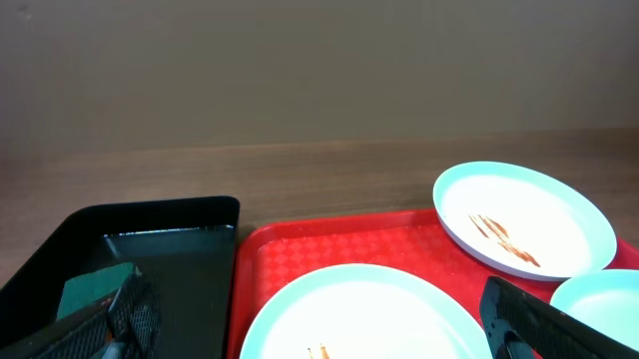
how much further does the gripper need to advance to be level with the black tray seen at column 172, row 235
9.4 inches.
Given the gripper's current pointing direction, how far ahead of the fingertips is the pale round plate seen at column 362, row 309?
5.3 inches.
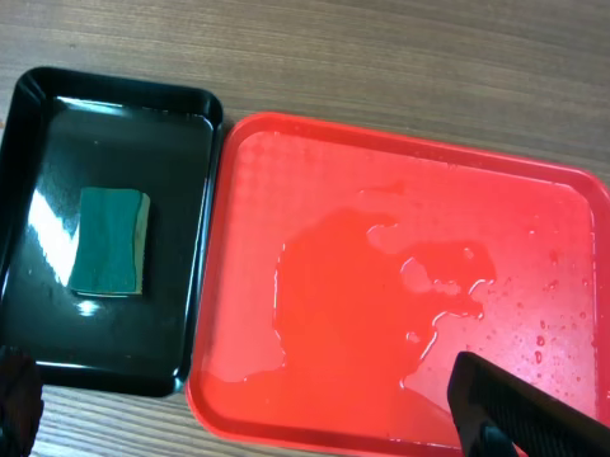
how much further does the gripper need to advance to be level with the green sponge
8.9 inches.
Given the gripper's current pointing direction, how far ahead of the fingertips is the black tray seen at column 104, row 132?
12.9 inches.
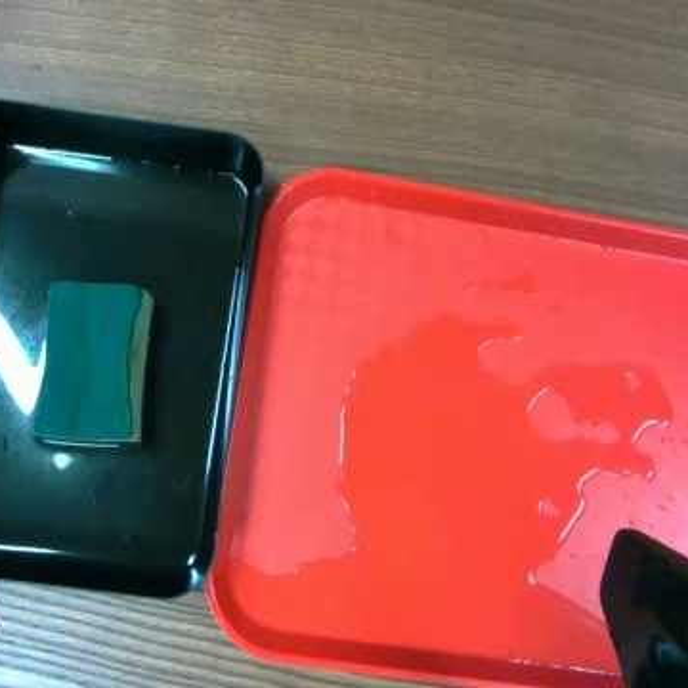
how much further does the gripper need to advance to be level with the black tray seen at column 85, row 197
12.9 inches.
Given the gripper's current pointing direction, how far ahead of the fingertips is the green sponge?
9.0 inches.
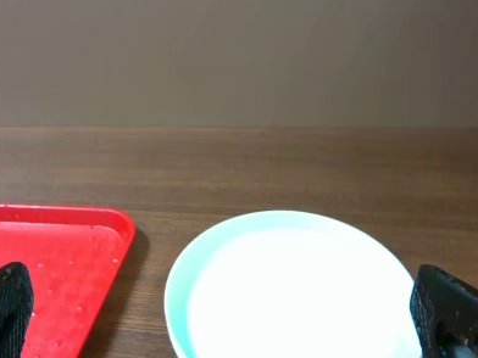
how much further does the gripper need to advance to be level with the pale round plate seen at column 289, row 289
6.8 inches.
